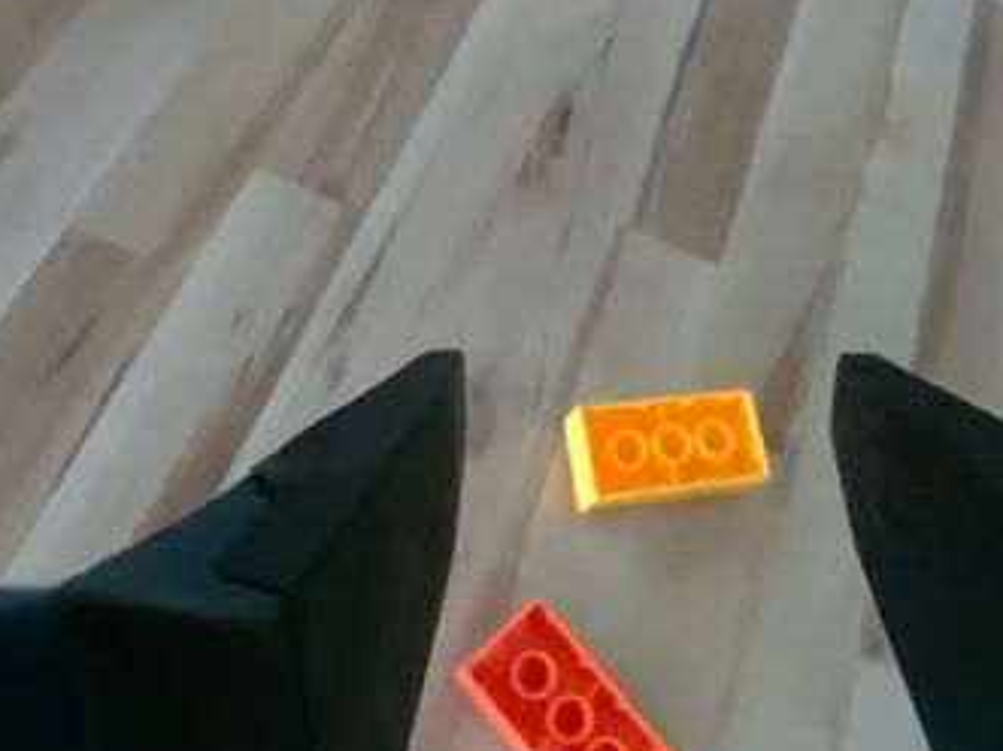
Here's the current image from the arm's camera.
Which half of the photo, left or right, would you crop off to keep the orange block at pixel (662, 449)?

Left

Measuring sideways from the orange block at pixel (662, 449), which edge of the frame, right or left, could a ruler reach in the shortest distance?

Right

